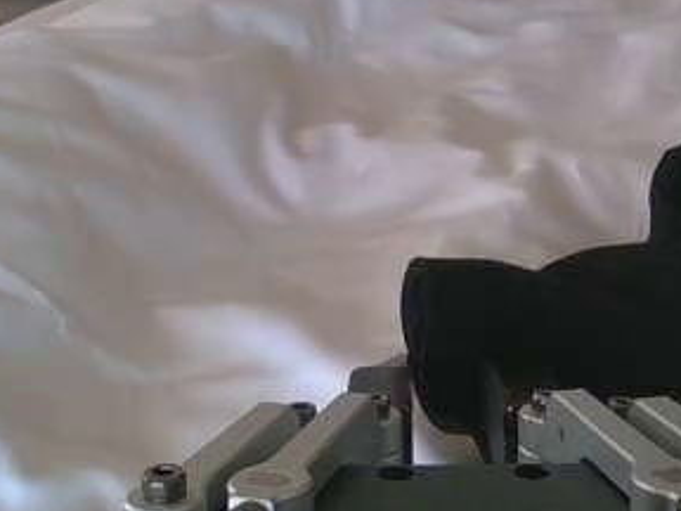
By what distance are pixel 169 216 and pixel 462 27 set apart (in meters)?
0.338

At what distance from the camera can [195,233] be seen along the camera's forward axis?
35.5cm

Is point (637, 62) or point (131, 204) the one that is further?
point (637, 62)

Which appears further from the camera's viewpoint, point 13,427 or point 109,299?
point 109,299

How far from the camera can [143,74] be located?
0.407 meters

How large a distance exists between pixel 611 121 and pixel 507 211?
0.539 ft

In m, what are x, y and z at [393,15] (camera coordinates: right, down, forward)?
(0.037, -0.164, 0.624)

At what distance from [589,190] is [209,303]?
0.158 m

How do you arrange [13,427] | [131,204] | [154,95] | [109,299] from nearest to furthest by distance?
[13,427] < [109,299] < [131,204] < [154,95]

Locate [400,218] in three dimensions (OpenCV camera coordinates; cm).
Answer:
(2.5, -1.5, 37.4)

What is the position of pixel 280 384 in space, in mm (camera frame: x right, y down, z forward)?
(-16, 36, 267)

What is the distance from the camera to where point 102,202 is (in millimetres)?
326

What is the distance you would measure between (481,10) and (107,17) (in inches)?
10.97

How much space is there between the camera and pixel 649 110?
0.494 meters

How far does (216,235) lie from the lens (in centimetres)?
36.4

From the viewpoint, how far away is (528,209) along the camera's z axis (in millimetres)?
349

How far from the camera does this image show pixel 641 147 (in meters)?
0.420

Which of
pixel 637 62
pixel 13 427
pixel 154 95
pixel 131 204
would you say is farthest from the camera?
pixel 637 62

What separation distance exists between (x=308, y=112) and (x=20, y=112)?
16.4cm

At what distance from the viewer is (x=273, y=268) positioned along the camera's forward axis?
1.137ft

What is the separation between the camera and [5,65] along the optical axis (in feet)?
1.232

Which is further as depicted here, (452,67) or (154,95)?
(452,67)

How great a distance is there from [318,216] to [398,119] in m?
0.100
